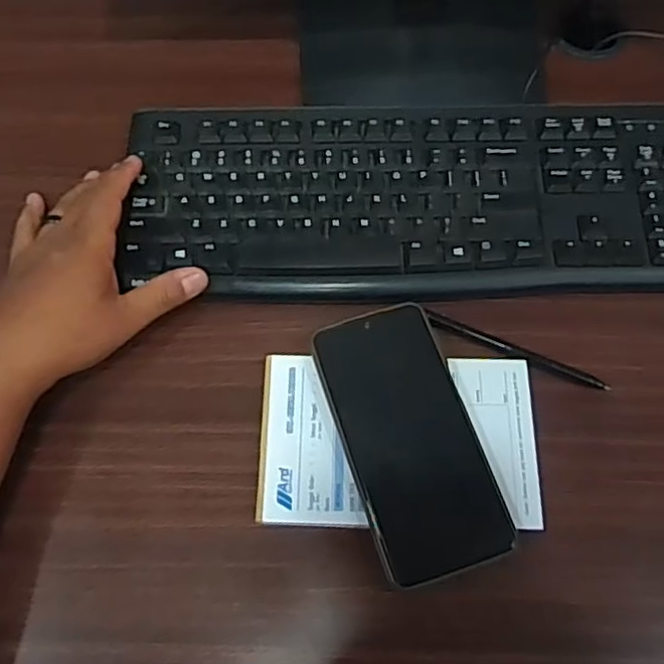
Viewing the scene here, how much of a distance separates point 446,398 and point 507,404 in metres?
0.04

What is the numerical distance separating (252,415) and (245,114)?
0.746 feet

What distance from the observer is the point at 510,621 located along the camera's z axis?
372 millimetres

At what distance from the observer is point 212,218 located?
1.489 ft

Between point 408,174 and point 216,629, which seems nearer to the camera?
point 216,629

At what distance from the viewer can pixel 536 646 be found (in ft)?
1.21

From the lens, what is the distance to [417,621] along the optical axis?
373mm

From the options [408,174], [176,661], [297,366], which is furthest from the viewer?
[408,174]

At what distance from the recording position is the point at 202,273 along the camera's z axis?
0.43 metres

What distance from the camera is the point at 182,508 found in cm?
39.3

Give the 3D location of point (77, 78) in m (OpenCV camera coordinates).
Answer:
(-0.207, -0.207, 0.546)

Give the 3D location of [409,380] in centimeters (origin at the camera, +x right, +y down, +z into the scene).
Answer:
(4.8, 3.0, 40.7)

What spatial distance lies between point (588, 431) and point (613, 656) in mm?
129

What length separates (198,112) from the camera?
495 millimetres

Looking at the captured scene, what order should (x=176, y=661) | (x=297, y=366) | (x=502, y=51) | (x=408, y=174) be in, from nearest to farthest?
(x=176, y=661), (x=297, y=366), (x=408, y=174), (x=502, y=51)

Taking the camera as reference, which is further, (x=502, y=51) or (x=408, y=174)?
(x=502, y=51)

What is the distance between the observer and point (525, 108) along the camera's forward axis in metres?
0.49

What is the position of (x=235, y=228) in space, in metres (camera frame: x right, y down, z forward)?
(-0.065, -0.070, 0.452)

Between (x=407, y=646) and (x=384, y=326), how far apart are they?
189mm

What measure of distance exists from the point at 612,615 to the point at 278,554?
0.633 feet

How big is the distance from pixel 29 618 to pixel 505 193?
40.0cm

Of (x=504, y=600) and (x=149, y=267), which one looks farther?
(x=149, y=267)

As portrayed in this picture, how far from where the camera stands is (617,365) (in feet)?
1.41
